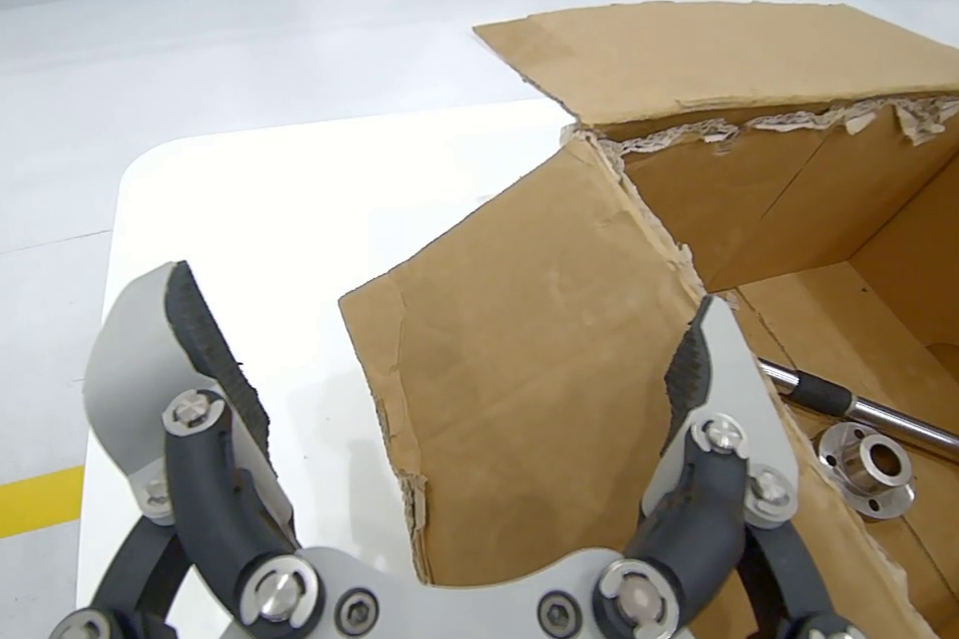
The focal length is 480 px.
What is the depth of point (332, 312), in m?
0.305
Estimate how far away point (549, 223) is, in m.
0.153
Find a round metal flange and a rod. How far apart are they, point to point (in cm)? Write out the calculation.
Round metal flange: at (871, 468), depth ≈ 24.9 cm
Rod: at (805, 388), depth ≈ 28.3 cm
Difference across the image ≈ 4.1 cm
Depth difference = 28.3 - 24.9 = 3.4 cm
Distance = √(difference across the image² + depth difference²) = √(4.1² + 3.4²) = 5.3 cm
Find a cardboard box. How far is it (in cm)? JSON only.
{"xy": [898, 219], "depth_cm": 32.9}
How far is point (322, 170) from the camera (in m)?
0.381
